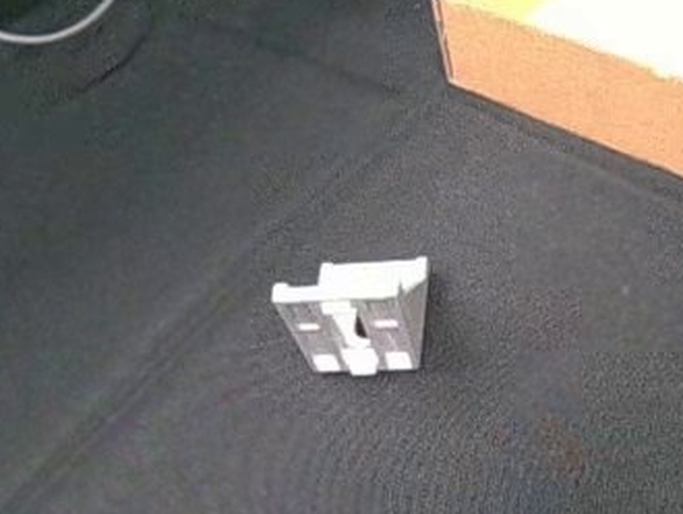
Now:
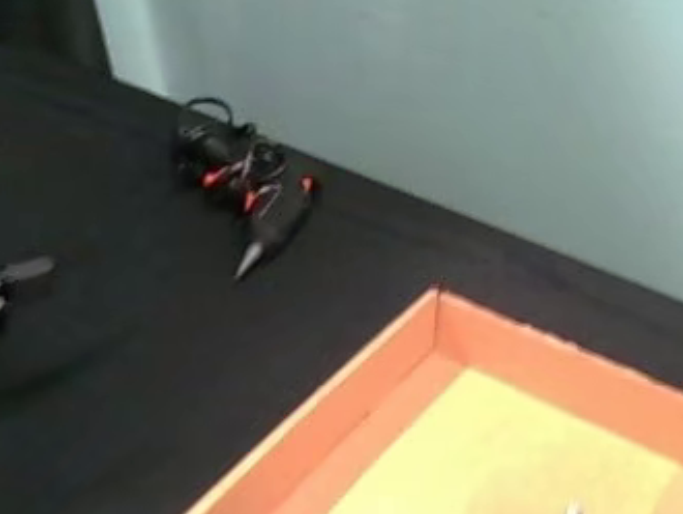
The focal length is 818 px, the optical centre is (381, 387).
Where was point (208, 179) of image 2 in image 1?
out of view
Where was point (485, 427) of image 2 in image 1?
out of view
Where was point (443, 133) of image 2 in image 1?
out of view
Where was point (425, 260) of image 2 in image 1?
out of view
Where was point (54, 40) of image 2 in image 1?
out of view
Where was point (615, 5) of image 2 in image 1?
out of view
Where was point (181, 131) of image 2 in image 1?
out of view
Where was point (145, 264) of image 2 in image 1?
out of view
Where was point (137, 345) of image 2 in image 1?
out of view
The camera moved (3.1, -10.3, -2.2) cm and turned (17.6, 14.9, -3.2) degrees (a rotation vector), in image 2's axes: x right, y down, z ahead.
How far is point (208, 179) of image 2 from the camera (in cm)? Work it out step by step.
Same point in image 1: out of view, so can't triangulate
Depth: about 54.5 cm
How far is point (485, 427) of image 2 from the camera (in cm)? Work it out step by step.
Same point in image 1: out of view, so can't triangulate
Depth: about 42.4 cm
